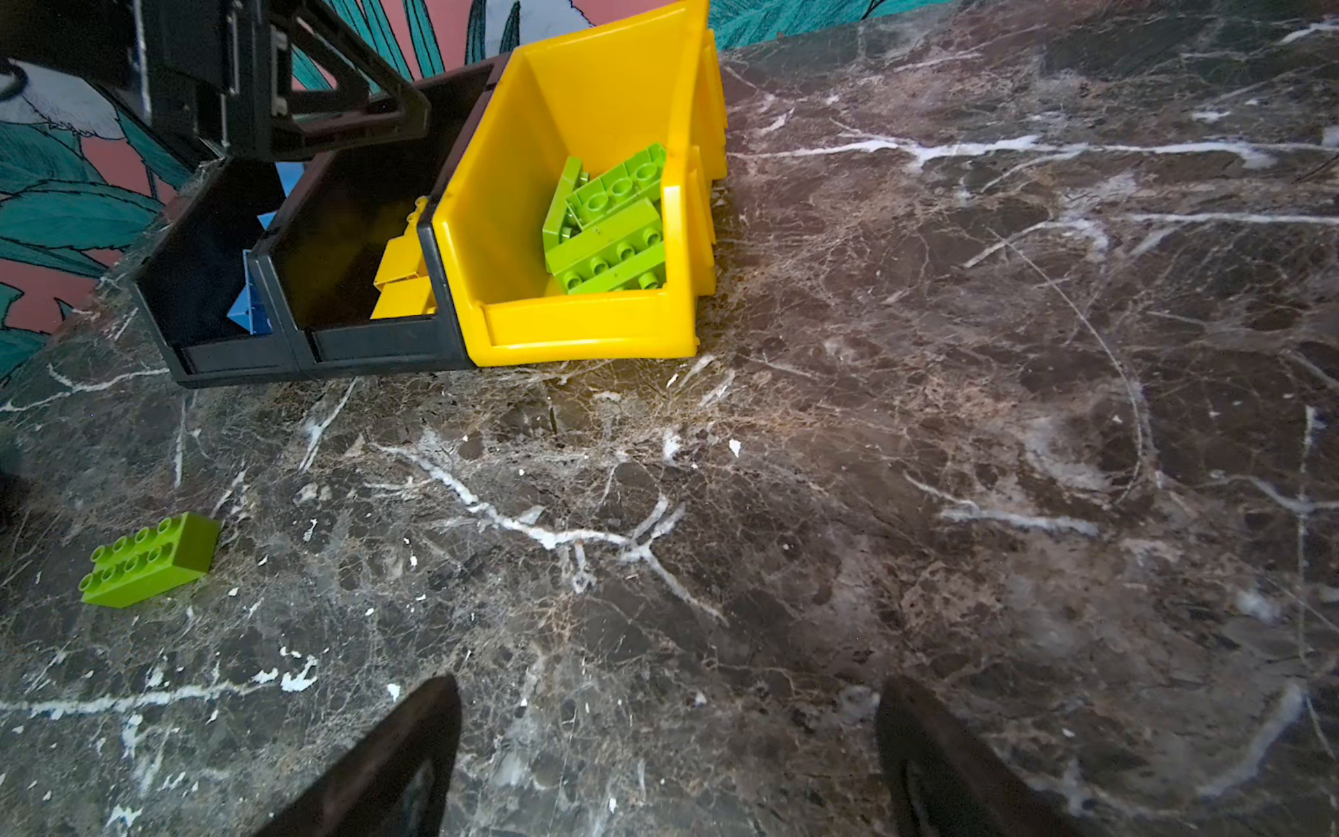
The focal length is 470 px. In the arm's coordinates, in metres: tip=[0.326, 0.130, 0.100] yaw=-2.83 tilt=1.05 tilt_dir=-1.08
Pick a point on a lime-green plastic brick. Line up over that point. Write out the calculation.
Lime-green plastic brick: pixel (155, 559)
Spot straight below the gripper: (731, 720)
Offset right in the image ≈ -0.314 m
Offset up in the image ≈ 0.076 m
Image right, in the arm's axes = (cos(yaw), sin(yaw)) = (cos(-2.83), sin(-2.83)) = (-0.952, -0.307)
Image up, in the arm's axes = (-sin(yaw), cos(yaw)) = (0.307, -0.952)
Move = offset right * image right + offset up * image up = -0.314 * (-0.952, -0.307) + 0.076 * (0.307, -0.952) = (0.322, 0.024) m
Goal = tip + move = (0.326, 0.130) + (0.322, 0.024) = (0.648, 0.154) m
Distance to move = sqrt(0.322^2 + 0.024^2) = 0.323 m
Lined up before moving (within 0.02 m)? 0.323 >= 0.02, so no
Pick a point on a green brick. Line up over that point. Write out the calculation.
Green brick: pixel (625, 234)
Spot straight below the gripper: (731, 720)
Offset right in the image ≈ -0.033 m
Offset up in the image ≈ 0.208 m
Image right, in the arm's axes = (cos(yaw), sin(yaw)) = (cos(-2.83), sin(-2.83)) = (-0.952, -0.307)
Image up, in the arm's axes = (-sin(yaw), cos(yaw)) = (0.307, -0.952)
Move = offset right * image right + offset up * image up = -0.033 * (-0.952, -0.307) + 0.208 * (0.307, -0.952) = (0.095, -0.188) m
Goal = tip + move = (0.326, 0.130) + (0.095, -0.188) = (0.421, -0.058) m
Distance to move = sqrt(0.095^2 + (-0.188)^2) = 0.211 m
Lined up before moving (within 0.02 m)? 0.211 >= 0.02, so no
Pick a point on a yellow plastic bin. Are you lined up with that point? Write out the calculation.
Yellow plastic bin: pixel (616, 88)
Spot straight below the gripper: (731, 720)
Offset right in the image ≈ -0.034 m
Offset up in the image ≈ 0.306 m
Image right, in the arm's axes = (cos(yaw), sin(yaw)) = (cos(-2.83), sin(-2.83)) = (-0.952, -0.307)
Image up, in the arm's axes = (-sin(yaw), cos(yaw)) = (0.307, -0.952)
Move = offset right * image right + offset up * image up = -0.034 * (-0.952, -0.307) + 0.306 * (0.307, -0.952) = (0.126, -0.281) m
Goal = tip + move = (0.326, 0.130) + (0.126, -0.281) = (0.452, -0.151) m
Distance to move = sqrt(0.126^2 + (-0.281)^2) = 0.308 m
Lined up (within 0.02 m)? 0.308 >= 0.02, so no
